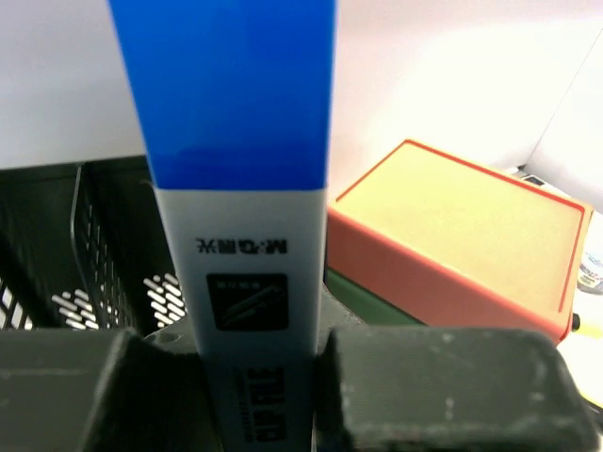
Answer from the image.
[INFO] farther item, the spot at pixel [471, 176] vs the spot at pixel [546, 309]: The spot at pixel [471, 176]
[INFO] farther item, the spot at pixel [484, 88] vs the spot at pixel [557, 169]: The spot at pixel [557, 169]
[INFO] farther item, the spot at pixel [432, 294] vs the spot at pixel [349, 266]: The spot at pixel [349, 266]
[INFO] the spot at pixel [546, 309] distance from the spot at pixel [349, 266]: 0.16 meters
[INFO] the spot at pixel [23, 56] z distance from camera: 0.32 meters
